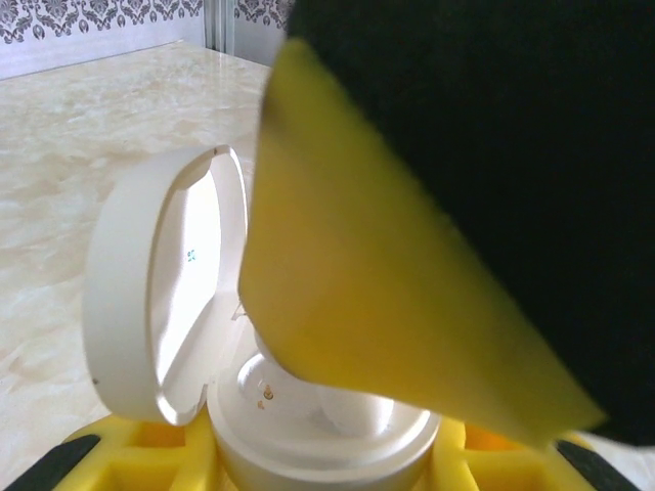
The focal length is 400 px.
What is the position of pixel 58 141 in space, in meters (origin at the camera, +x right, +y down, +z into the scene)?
(-0.235, -0.096, 0.357)

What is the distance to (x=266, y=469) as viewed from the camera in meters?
0.053

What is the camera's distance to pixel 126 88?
1.551 feet

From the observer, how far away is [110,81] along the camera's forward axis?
0.482 metres

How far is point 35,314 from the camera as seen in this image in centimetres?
21.6

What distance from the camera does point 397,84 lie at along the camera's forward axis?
0.025m

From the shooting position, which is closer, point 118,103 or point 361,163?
point 361,163

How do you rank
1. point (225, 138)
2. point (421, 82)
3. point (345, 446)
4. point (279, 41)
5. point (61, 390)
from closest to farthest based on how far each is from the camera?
point (421, 82) → point (345, 446) → point (61, 390) → point (225, 138) → point (279, 41)

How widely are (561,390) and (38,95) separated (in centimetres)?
53.6

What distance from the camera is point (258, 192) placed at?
3.3 centimetres

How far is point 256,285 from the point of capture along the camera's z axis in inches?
1.67

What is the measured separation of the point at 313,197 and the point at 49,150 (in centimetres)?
40.1

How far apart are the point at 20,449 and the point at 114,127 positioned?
315 millimetres

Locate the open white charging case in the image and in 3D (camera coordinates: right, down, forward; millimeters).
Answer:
(308, 431), at (-2, 26, 57)

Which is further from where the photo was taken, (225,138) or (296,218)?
(225,138)

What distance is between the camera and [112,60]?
0.537 meters

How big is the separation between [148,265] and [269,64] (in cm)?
74.6

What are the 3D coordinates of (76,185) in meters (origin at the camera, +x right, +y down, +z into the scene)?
(-0.190, -0.049, 0.311)
